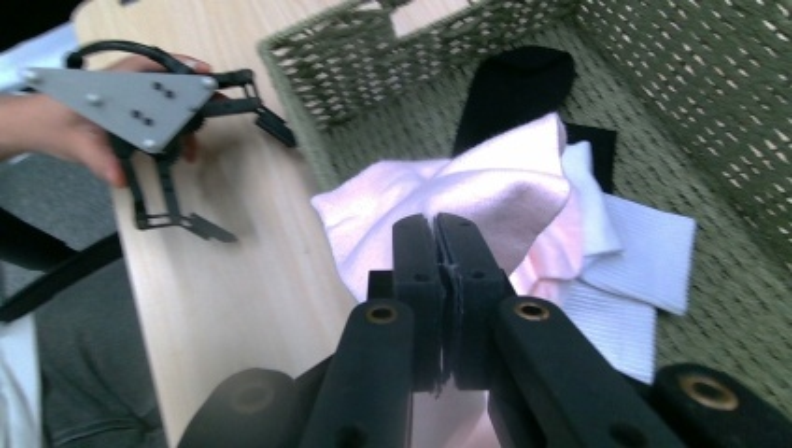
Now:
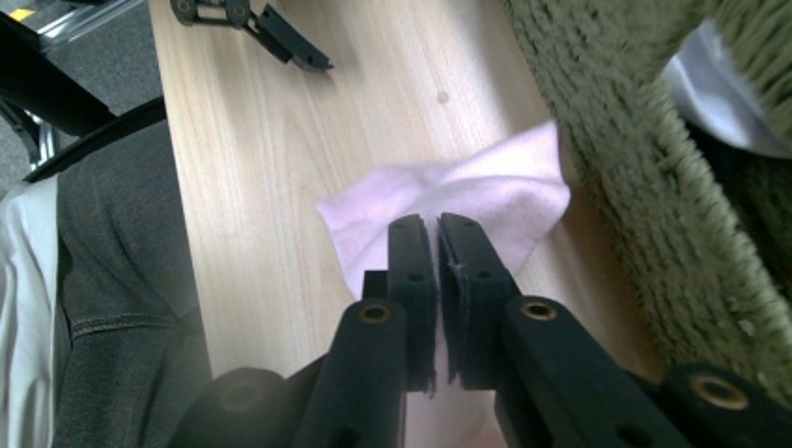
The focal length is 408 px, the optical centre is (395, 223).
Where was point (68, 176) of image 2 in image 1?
[42, 315]
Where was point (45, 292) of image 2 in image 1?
[29, 414]
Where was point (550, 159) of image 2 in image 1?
[360, 288]
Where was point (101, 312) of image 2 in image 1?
[76, 423]
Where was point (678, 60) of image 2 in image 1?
hidden
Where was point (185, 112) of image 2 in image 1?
[143, 272]
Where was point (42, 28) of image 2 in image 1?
out of view
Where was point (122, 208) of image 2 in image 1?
[91, 336]
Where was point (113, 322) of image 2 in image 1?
[86, 429]
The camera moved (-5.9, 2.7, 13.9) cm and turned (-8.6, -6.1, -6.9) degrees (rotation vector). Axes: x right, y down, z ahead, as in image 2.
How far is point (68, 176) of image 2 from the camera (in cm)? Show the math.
Match in image 1: (42, 315)
Lens distortion: small
Without the rotation = (42, 315) rotated by (8.6, 6.1, 6.9) degrees = (112, 211)
Disparity in x = 112 − 68 = 44 px
Pixels from centre = 112 − 395 = -283 px
Depth = (focal length × move right − pixels from centre × move ahead) / disparity = (408 × (-5.9) − (-283) × 13.9) / 44 = (-2407.2 − (-3933.7)) / 44 = 1526.5 / 44 = 34.7 cm
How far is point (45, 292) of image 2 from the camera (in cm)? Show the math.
Match in image 1: (29, 414)
Lens distortion: small
Without the rotation = (29, 414) rotated by (8.6, 6.1, 6.9) degrees = (101, 295)
Disparity in x = 101 − 45 = 56 px
Pixels from centre = 101 − 395 = -294 px
Depth = (focal length × move right − pixels from centre × move ahead) / disparity = (408 × (-5.9) − (-294) × 13.9) / 56 = (-2407.2 − (-4086.6)) / 56 = 1679.4 / 56 = 30.0 cm
